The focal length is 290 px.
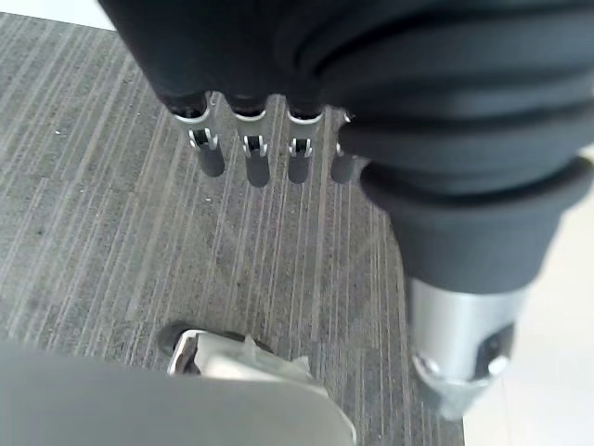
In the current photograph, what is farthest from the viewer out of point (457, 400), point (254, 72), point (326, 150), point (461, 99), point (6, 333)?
point (326, 150)

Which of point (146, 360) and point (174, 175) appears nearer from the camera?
point (146, 360)

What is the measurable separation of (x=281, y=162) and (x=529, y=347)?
52.3 cm

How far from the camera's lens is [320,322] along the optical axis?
503 millimetres

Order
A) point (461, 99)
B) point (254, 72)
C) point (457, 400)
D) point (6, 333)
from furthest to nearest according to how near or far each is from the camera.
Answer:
point (6, 333)
point (457, 400)
point (254, 72)
point (461, 99)

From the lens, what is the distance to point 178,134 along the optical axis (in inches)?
23.86

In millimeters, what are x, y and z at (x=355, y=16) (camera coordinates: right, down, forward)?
(8, -36, 47)

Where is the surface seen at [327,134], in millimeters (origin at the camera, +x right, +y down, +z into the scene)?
(54, -242, 663)

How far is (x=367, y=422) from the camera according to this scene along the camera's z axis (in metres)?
0.456

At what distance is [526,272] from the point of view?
0.212ft

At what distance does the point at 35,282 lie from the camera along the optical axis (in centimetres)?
46.7

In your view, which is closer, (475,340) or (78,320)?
(475,340)

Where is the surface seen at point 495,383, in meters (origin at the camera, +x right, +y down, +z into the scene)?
(0.286, 0.215, 0.428)

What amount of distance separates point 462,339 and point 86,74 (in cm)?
84.0

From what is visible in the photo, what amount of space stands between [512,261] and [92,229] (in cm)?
61.5

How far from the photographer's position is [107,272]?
1.604 ft

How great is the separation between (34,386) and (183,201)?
456 mm

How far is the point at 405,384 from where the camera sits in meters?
0.485

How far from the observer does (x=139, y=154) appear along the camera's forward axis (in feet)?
1.889

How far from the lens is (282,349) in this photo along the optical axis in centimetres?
47.8

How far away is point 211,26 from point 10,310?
1.998 feet

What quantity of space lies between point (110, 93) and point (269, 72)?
728 millimetres

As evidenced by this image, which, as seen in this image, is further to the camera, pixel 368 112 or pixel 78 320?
pixel 78 320
